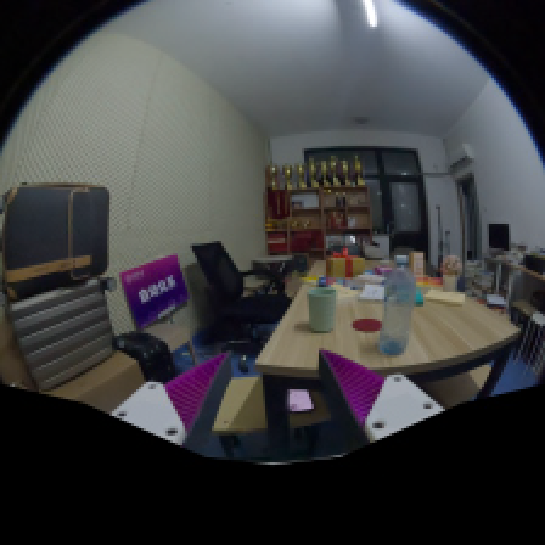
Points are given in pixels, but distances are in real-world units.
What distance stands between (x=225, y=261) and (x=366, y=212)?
2.63 m

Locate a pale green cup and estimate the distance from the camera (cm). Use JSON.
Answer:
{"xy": [322, 307], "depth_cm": 54.1}

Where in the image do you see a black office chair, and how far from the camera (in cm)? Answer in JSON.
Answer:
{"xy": [232, 285], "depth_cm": 191.8}

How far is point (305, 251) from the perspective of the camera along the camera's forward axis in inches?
141.03

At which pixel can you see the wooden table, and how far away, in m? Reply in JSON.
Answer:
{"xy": [439, 329], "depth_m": 0.446}

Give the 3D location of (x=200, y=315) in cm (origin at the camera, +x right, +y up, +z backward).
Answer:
(-72.5, -43.3, -199.3)

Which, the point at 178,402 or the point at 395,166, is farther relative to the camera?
the point at 395,166

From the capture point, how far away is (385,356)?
396 mm

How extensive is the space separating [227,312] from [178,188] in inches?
45.18

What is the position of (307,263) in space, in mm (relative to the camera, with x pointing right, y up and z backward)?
(564, 122, -3509)

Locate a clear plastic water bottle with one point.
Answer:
[397, 307]

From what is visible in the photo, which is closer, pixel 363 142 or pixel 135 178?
pixel 135 178

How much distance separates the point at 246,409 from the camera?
2.078 ft

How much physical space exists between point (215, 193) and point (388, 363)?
7.474 ft

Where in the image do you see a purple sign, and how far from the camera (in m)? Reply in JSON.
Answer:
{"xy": [156, 290], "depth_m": 1.404}

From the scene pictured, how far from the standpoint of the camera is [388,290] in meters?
0.42

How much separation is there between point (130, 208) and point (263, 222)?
2560 mm

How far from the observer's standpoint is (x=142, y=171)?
1.20 metres

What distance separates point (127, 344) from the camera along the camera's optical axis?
2.754ft

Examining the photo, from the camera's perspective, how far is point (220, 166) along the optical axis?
221.9cm

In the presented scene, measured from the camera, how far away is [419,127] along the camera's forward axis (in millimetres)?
2523

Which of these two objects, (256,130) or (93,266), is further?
(256,130)
